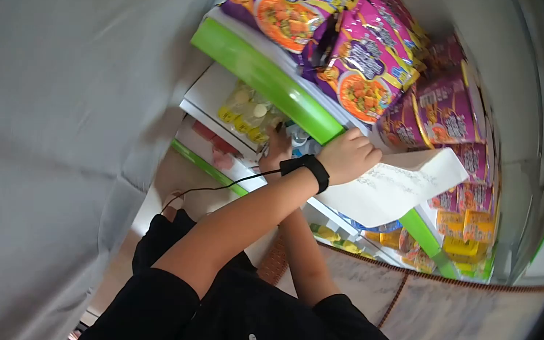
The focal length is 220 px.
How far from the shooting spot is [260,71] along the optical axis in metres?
0.32

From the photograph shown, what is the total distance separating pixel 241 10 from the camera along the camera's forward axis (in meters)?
0.25

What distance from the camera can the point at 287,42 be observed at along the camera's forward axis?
0.928 feet

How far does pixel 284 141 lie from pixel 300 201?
0.23 meters

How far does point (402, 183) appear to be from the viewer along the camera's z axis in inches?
15.92

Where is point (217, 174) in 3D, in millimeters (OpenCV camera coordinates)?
(-299, 28, 1220)

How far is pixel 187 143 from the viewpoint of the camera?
44.74 inches

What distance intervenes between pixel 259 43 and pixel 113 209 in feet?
1.82

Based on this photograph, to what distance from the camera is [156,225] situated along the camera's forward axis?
0.70 m

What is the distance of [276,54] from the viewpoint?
304 mm

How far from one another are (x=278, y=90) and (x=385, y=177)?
0.26 metres

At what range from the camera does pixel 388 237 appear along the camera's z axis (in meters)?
0.82

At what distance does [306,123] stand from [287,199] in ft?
0.42

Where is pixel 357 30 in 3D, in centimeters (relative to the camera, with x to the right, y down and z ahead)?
(13.1, -19.3, 26.0)

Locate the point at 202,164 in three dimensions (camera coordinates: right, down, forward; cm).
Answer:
(-38.3, -2.6, 119.8)

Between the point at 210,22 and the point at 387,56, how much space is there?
281 mm

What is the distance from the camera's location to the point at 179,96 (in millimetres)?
628
